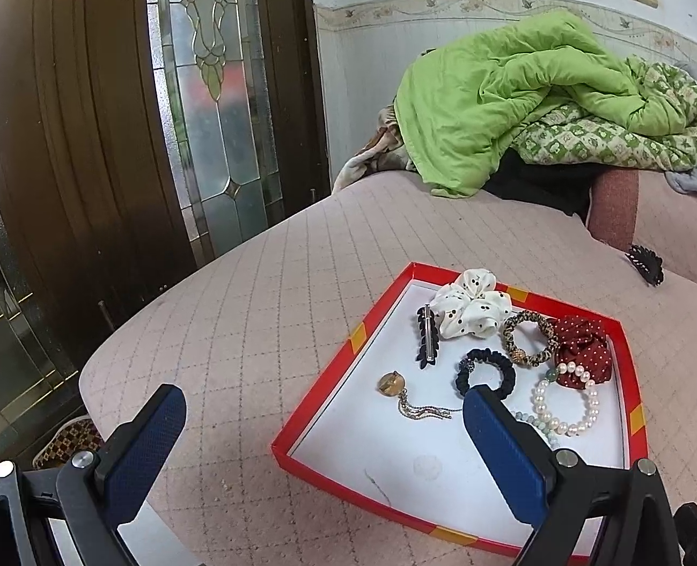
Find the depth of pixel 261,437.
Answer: 22.3 cm.
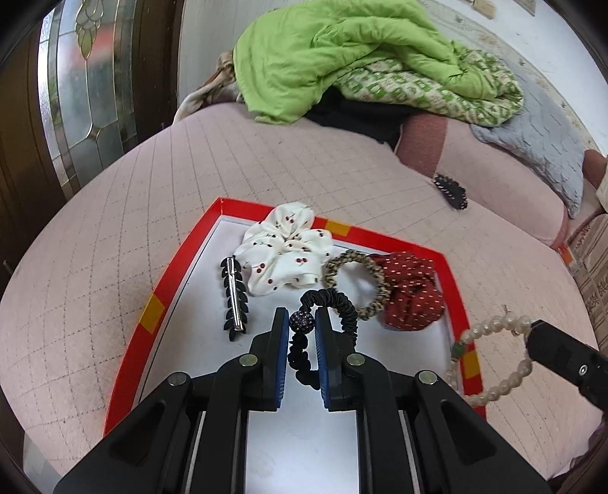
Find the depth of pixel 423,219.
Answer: 34.6 cm.
